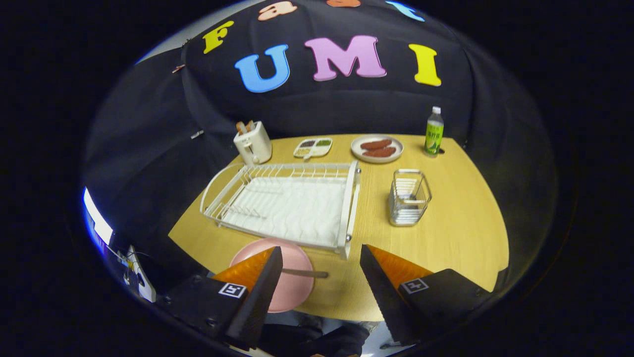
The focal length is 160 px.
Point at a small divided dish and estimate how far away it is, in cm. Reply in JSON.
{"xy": [313, 148], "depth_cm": 68.1}
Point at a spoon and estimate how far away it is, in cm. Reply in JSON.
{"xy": [305, 273], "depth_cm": 27.1}
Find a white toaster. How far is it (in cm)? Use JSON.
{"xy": [252, 143], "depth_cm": 59.8}
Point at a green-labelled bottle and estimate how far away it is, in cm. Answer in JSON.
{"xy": [435, 131], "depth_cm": 41.7}
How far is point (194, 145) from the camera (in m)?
0.821
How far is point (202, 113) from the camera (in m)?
0.770
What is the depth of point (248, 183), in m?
0.555
